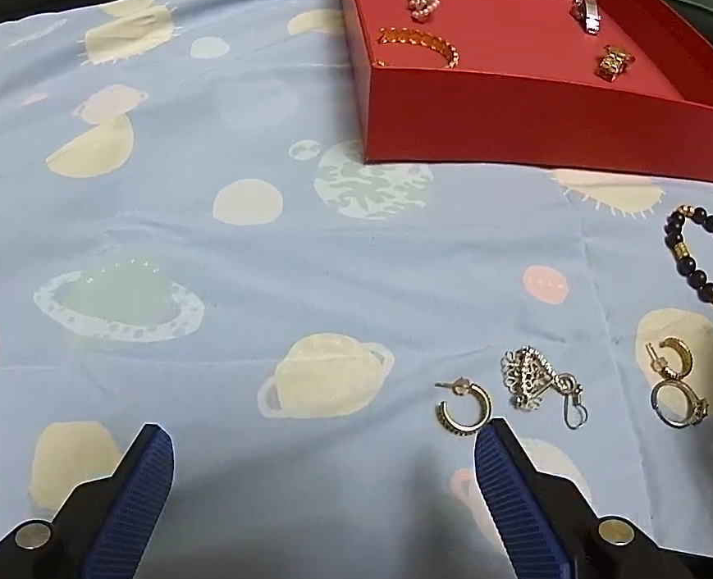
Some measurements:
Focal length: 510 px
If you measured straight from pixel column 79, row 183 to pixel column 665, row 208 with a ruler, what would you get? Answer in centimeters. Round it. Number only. 28
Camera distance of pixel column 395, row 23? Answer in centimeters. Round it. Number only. 31
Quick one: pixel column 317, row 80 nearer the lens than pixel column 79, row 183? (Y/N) N
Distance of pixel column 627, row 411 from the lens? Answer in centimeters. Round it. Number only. 16
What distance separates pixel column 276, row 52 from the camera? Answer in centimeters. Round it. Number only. 28
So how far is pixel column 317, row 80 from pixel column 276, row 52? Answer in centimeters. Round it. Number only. 4
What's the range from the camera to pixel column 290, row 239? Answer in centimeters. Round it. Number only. 20
